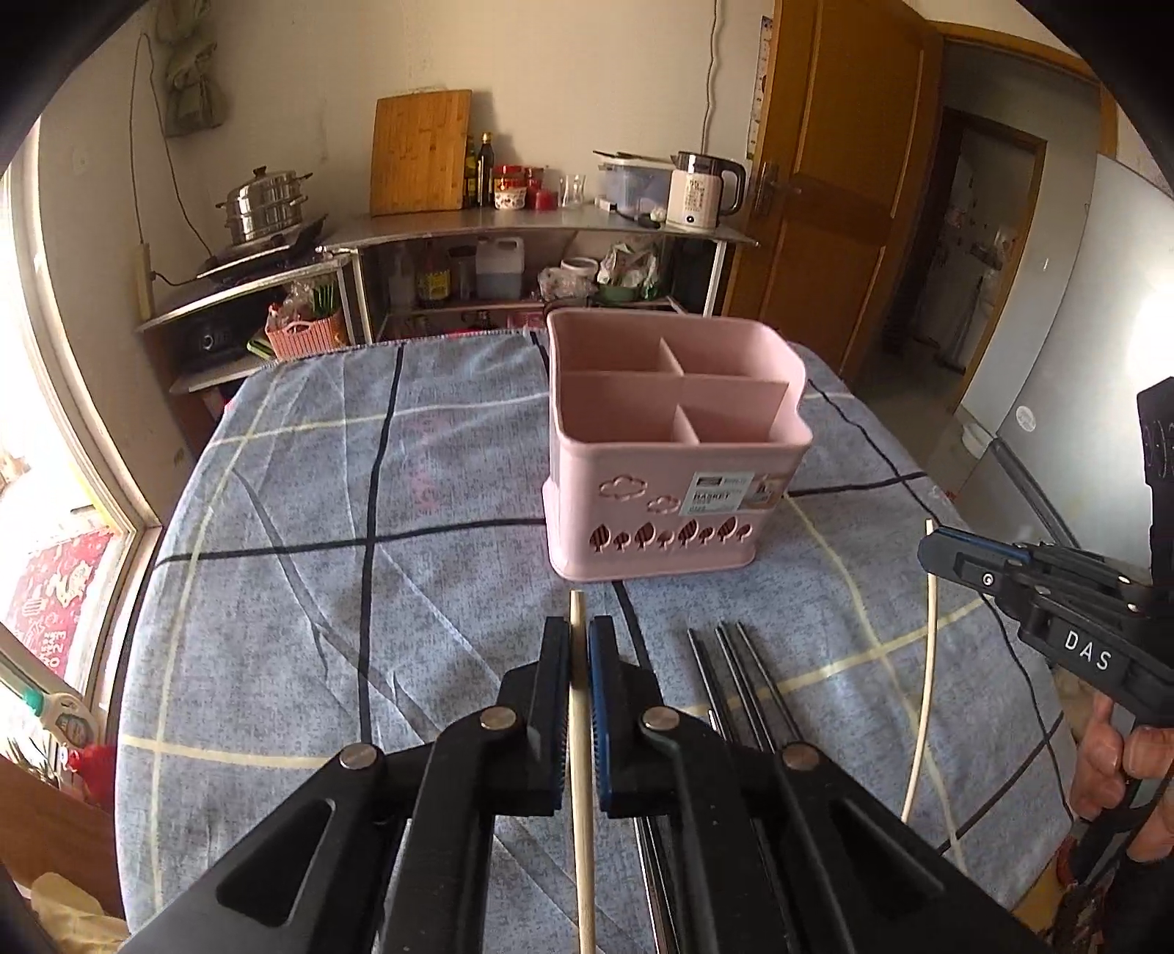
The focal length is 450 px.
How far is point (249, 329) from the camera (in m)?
1.01
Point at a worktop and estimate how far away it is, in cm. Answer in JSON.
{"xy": [294, 588], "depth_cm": 26.1}
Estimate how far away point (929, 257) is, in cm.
203.2
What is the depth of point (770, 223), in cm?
113.0
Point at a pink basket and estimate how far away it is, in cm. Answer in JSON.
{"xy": [679, 448], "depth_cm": 22.0}
